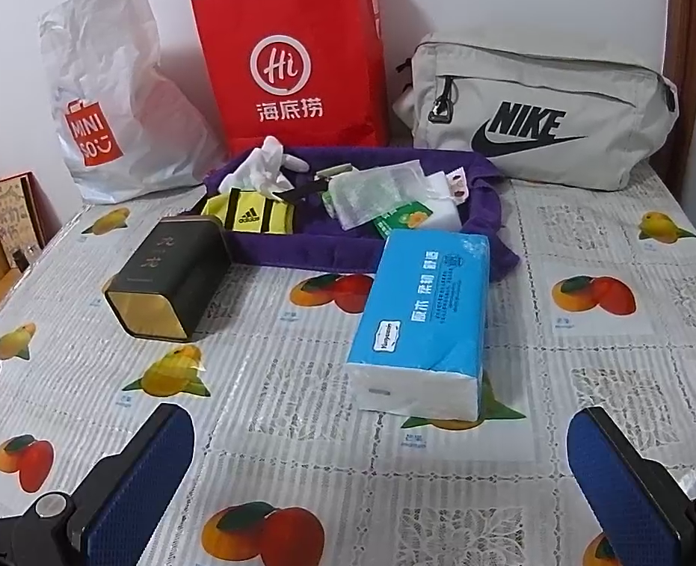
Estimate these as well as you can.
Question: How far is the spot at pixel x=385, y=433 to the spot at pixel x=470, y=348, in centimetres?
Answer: 8.6

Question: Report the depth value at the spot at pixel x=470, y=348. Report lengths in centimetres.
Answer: 29.3

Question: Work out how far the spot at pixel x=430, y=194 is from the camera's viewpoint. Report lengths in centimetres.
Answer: 46.7

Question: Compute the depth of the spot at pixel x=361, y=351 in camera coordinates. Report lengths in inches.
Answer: 12.0

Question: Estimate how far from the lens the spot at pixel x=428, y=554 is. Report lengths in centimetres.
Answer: 24.0

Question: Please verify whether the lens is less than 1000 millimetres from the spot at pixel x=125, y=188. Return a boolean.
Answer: True

